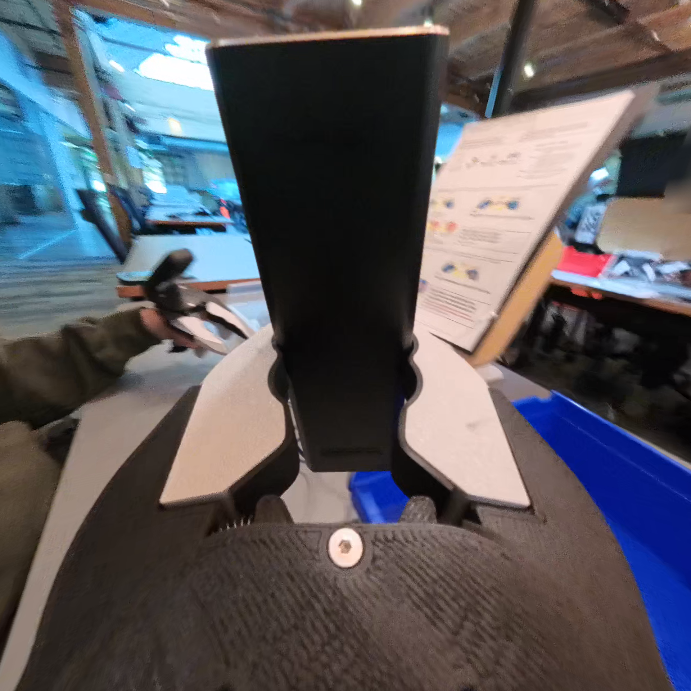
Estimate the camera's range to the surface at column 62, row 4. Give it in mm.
Roughly 3323 mm.
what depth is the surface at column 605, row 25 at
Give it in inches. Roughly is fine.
Estimated at 151 in.
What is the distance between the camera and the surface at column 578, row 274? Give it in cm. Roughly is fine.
Depth: 154 cm.
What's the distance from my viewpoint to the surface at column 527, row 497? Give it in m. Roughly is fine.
0.06 m or so.
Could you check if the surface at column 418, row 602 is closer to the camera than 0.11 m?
Yes
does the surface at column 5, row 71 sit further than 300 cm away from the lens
Yes
